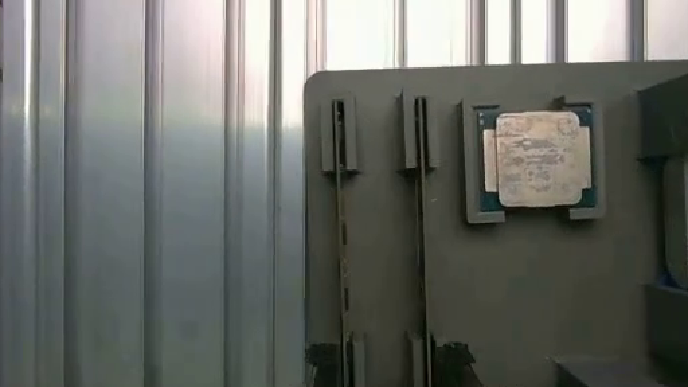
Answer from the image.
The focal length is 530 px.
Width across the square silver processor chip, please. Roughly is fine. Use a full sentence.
The estimated width of the square silver processor chip is 4 centimeters.
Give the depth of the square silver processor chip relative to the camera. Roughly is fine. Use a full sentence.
Looking through the camera, the square silver processor chip is about 24 centimeters away.
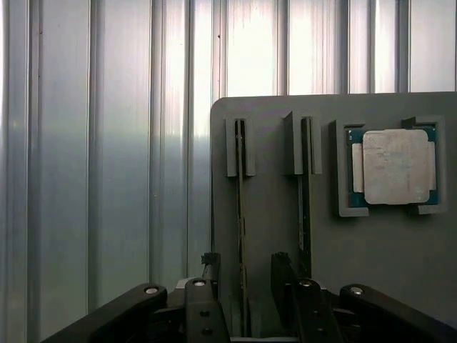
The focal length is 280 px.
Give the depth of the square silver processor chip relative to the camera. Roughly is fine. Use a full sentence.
Looking through the camera, the square silver processor chip is about 16 centimeters away.
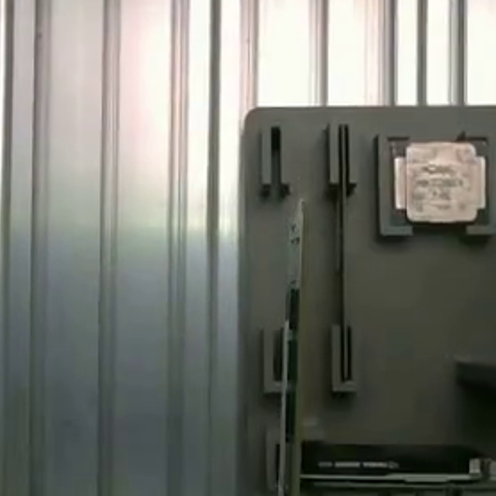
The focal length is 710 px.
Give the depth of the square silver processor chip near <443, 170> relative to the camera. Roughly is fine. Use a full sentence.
Looking through the camera, the square silver processor chip near <443, 170> is about 38 centimeters away.
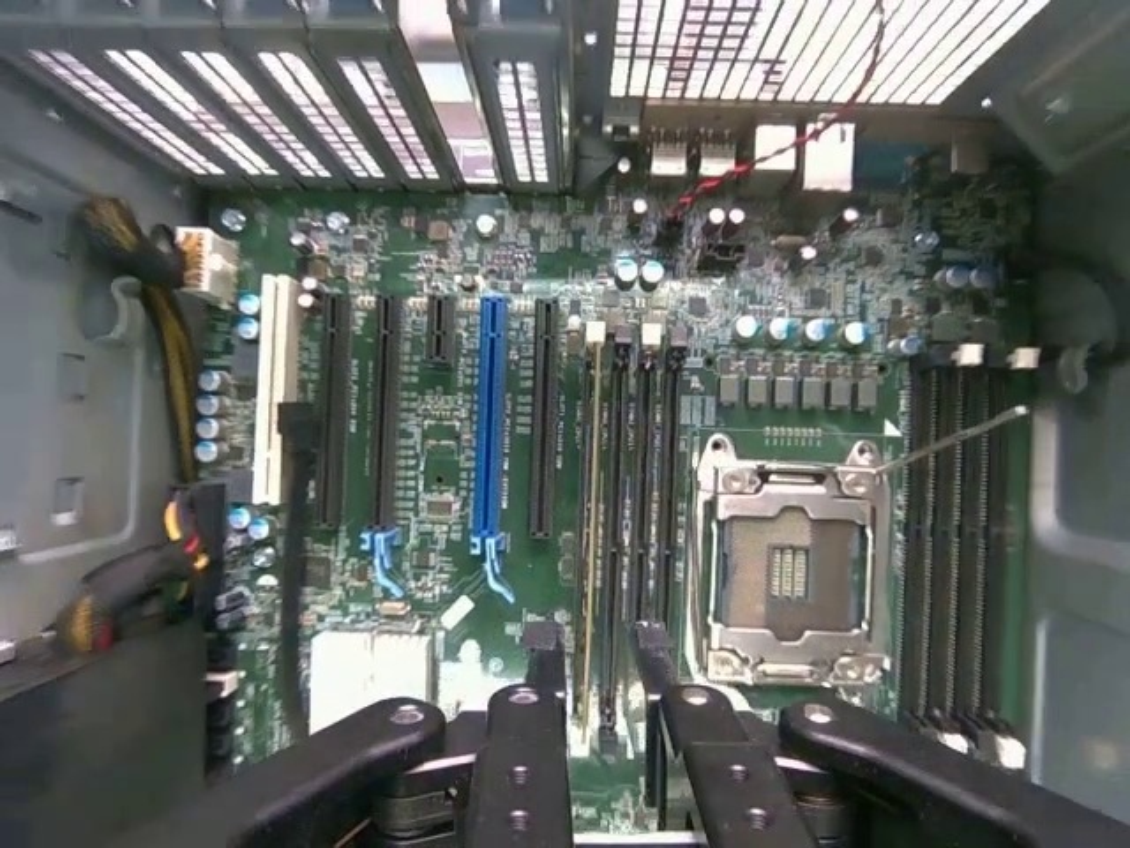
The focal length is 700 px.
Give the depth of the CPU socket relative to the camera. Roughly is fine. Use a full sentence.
Looking through the camera, the CPU socket is about 26 centimeters away.
